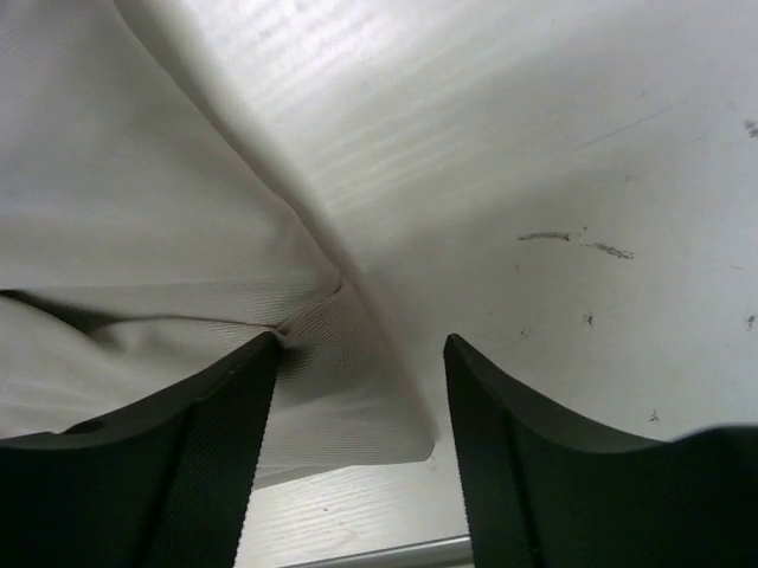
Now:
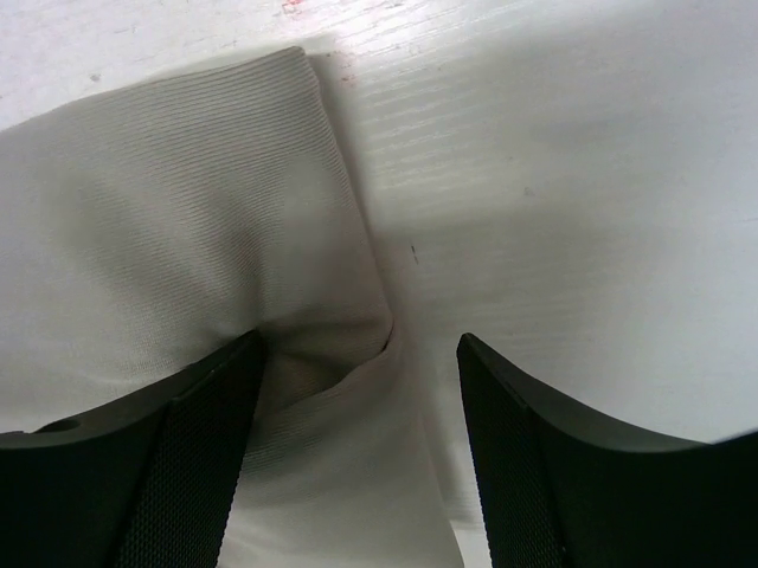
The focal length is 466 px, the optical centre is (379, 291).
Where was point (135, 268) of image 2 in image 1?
out of view
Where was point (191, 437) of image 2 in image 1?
on the gripper
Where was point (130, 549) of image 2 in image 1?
on the gripper
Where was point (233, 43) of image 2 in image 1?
out of view
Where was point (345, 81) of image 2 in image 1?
out of view
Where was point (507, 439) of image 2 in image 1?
on the gripper
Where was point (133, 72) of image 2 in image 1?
out of view
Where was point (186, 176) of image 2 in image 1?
out of view
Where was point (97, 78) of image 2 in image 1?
out of view
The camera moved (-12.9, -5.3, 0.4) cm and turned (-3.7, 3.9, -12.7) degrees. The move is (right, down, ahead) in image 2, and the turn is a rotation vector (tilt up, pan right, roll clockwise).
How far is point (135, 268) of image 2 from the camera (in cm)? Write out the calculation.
Match in image 1: out of view, so can't triangulate
Estimated depth ≈ 13.6 cm
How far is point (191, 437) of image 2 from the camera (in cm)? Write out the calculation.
Match in image 1: it moves with the camera, so can't triangulate
Estimated depth ≈ 9.3 cm
